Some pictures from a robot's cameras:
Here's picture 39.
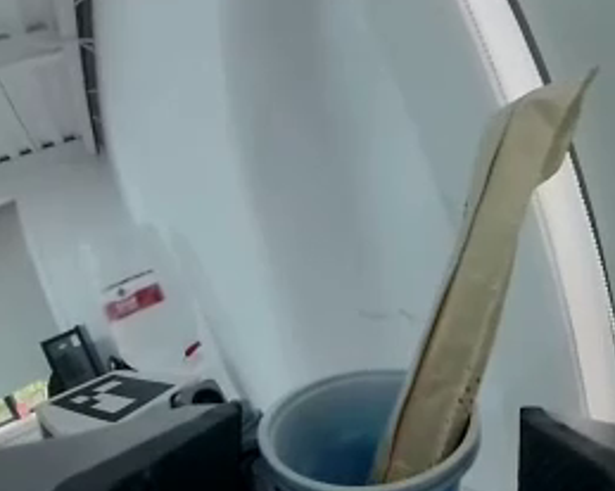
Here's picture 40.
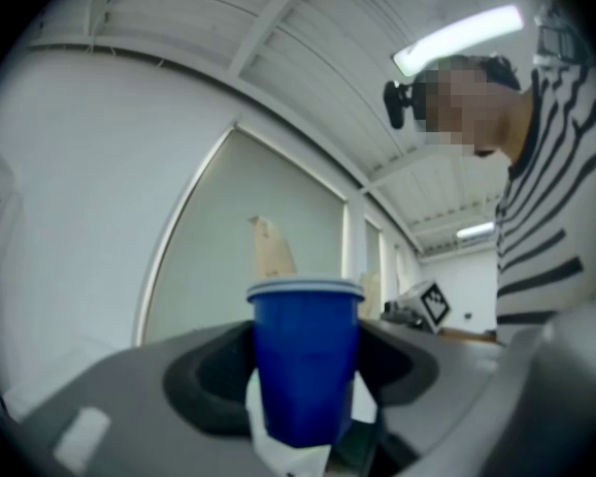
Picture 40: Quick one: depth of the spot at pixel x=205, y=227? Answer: It's 886 mm away.
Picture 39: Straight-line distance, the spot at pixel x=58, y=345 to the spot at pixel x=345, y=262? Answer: ~3351 mm
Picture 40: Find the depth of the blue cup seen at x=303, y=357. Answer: 60 mm or so.
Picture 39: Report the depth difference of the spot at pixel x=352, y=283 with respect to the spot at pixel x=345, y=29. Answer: By about 102 mm.
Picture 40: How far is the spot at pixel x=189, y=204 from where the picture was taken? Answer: 848 mm from the camera.
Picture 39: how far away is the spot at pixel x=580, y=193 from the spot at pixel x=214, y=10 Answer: It's about 477 mm.
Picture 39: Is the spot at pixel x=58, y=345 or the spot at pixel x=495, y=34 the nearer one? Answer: Looks like the spot at pixel x=495, y=34.
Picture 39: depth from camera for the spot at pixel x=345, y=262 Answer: About 352 mm from the camera.
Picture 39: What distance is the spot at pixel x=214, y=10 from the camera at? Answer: 417 mm.
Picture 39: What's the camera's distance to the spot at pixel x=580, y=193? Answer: I'd say 264 mm.
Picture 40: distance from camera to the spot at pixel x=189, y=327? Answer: It's about 675 mm away.
